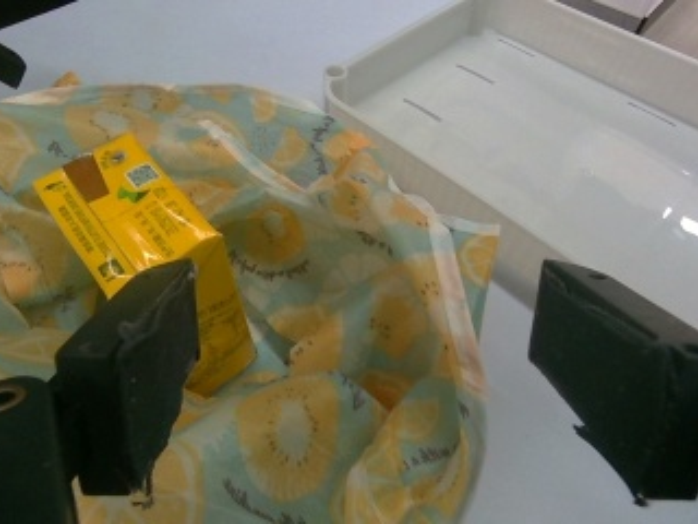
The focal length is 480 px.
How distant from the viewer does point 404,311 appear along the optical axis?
187mm

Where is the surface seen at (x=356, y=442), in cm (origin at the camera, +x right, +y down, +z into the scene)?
(0.3, 7.1, 18.7)

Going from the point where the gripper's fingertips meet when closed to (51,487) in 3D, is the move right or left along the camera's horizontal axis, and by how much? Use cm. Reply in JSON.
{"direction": "left", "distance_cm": 3.4}

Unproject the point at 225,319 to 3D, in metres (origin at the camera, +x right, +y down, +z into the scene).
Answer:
(-0.049, 0.023, 0.186)

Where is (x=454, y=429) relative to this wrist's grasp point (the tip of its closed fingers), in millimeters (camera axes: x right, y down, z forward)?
(34, 52, 56)

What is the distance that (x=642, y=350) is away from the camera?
0.071 m

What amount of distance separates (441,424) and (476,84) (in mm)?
280

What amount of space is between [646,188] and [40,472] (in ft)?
1.160

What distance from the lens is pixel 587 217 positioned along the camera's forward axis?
29.8cm

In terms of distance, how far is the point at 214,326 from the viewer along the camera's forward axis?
0.184 metres

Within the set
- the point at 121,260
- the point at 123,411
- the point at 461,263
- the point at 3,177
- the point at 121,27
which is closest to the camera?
the point at 123,411

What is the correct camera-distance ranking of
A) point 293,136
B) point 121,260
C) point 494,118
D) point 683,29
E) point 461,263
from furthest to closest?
point 683,29
point 494,118
point 293,136
point 461,263
point 121,260

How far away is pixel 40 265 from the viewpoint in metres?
0.208

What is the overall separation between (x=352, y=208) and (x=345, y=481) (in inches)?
4.13

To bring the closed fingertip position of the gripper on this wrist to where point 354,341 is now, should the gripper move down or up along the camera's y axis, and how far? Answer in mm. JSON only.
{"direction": "down", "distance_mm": 25}

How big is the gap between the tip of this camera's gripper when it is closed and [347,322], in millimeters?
76

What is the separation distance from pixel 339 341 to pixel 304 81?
0.820 ft

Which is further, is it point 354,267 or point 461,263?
point 354,267

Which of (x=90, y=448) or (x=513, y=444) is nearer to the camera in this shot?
(x=90, y=448)

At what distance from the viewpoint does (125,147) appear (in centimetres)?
16.9

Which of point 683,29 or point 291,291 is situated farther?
point 683,29

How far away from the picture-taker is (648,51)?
1.120 feet

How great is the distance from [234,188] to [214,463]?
146 millimetres

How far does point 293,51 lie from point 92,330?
0.368 meters

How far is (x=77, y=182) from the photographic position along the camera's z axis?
0.159m

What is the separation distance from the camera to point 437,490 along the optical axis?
161mm

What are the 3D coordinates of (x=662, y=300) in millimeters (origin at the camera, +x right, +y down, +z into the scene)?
(171, 21, 268)
